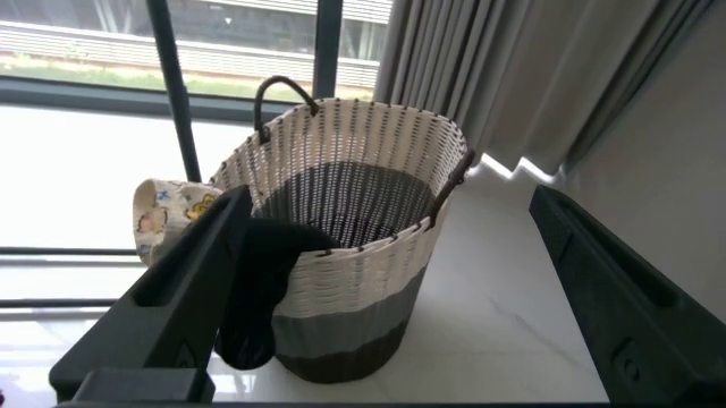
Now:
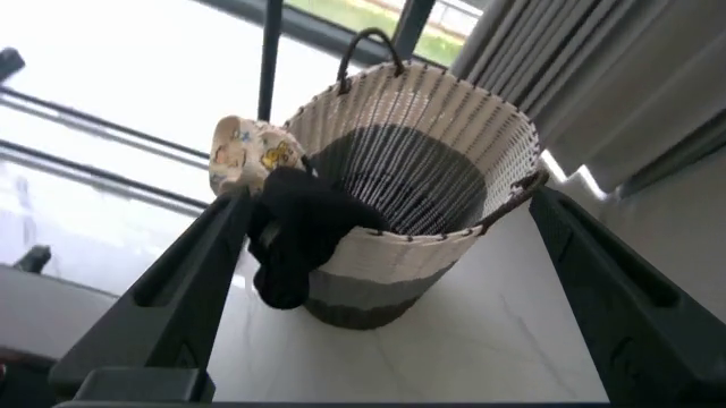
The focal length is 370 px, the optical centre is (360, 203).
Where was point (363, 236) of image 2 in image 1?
[312, 260]
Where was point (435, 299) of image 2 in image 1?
[425, 322]
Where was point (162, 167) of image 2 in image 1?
[109, 275]
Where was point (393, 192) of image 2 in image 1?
[350, 230]
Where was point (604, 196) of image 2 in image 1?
[551, 179]
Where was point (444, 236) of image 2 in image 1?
[394, 237]
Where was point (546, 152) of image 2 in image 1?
[485, 155]
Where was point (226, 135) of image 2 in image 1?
[146, 203]
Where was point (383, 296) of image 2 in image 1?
[364, 328]
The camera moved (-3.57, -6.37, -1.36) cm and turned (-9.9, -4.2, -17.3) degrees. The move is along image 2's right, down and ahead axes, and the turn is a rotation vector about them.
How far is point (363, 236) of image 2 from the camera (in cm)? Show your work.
Match in image 1: (312, 260)
Lens distortion: small
Corrected for the turn = (312, 260) rotated by (9.9, 4.2, 17.3) degrees = (334, 184)
Disparity in y = 184 − 236 = -52 px
Pixels from centre = 184 − 203 = -19 px
Depth = (focal length × move down − pixels from centre × move ahead) / disparity = (370 × (-6.37) − (-19) × (-1.36)) / (-52) = (-2356.9 − 25.84) / (-52) = -2382.74 / (-52) = 45.8 cm
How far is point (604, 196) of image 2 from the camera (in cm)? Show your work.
Match in image 1: (551, 179)
Lens distortion: small
Corrected for the turn = (551, 179) rotated by (9.9, 4.2, 17.3) degrees = (597, 178)
Disparity in y = 178 − 196 = -18 px
Pixels from centre = 178 − 203 = -25 px
Depth = (focal length × move down − pixels from centre × move ahead) / disparity = (370 × (-6.37) − (-25) × (-1.36)) / (-18) = (-2356.9 − 34) / (-18) = -2390.9 / (-18) = 132.8 cm
